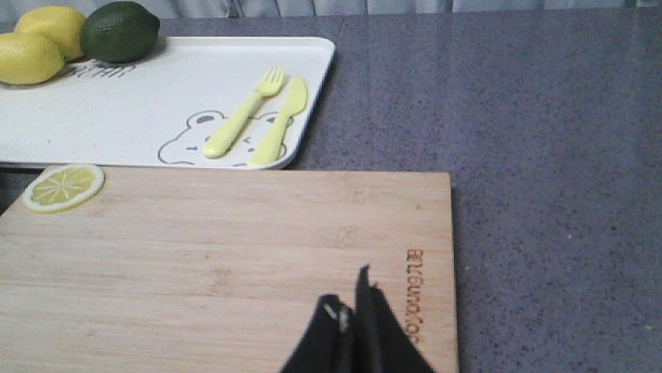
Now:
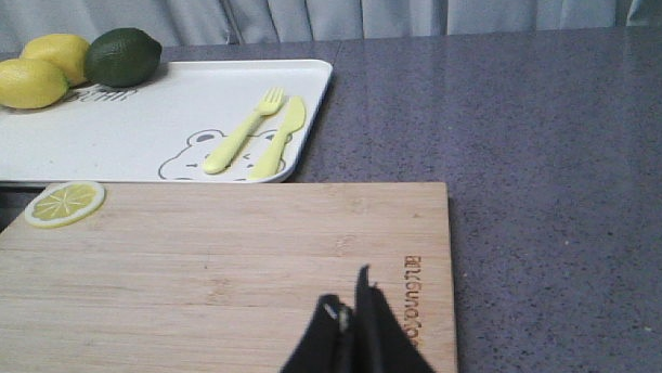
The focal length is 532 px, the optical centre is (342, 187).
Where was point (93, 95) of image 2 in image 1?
[90, 71]
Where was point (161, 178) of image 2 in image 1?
[161, 161]
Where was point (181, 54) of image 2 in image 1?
[180, 28]
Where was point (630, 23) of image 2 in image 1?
[640, 4]
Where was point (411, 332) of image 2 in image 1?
[412, 328]
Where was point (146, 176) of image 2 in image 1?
[146, 159]
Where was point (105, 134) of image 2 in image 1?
[104, 113]
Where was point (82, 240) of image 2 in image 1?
[82, 225]
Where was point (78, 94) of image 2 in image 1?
[75, 70]
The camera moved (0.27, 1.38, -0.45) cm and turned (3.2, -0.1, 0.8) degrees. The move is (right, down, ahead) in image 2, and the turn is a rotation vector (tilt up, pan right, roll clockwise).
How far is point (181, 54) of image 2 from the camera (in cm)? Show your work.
Match in image 1: (180, 28)
Lens distortion: small
With the camera's turn undone = (180, 28) rotated by (-3.2, 0.1, -0.8) degrees = (181, 62)
Shift in y = 62 - 54 = 8 px, too small to triangulate
Depth: about 75.1 cm
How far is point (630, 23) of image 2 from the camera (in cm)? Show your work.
Match in image 1: (640, 4)
Lens distortion: small
With the camera's turn undone = (640, 4) rotated by (-3.2, 0.1, -0.8) degrees = (634, 32)
Shift in y = 32 - 23 = 9 px, too small to triangulate
Depth: about 68.6 cm
